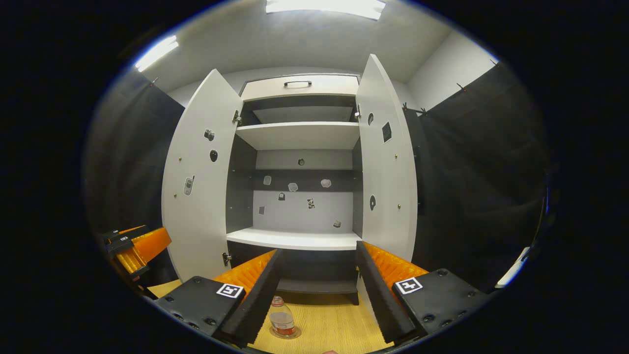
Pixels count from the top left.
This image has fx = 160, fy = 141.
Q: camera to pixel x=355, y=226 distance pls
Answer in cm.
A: roughly 67.9cm
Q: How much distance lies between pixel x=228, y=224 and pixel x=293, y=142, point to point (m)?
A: roughly 0.485m
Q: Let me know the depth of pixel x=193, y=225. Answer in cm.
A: roughly 30.2cm
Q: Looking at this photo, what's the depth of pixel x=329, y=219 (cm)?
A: roughly 74.8cm
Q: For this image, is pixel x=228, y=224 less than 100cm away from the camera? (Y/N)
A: Y
